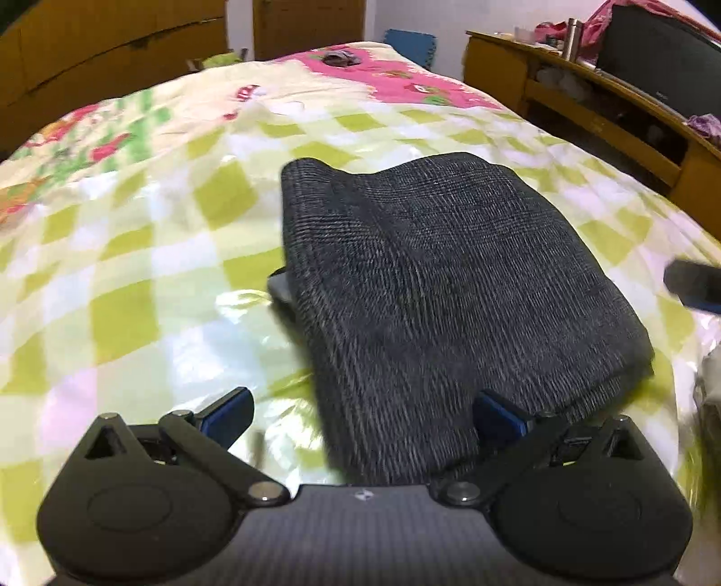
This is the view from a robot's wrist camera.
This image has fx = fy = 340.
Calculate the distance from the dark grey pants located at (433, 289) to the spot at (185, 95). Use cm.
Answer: 72.1 centimetres
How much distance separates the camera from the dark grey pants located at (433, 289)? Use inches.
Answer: 6.8 inches
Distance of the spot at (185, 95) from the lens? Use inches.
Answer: 21.2 inches
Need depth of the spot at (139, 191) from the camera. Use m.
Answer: 0.295 metres
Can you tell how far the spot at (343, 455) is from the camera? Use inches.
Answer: 4.8 inches
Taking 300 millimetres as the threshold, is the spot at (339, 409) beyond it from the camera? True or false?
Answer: false
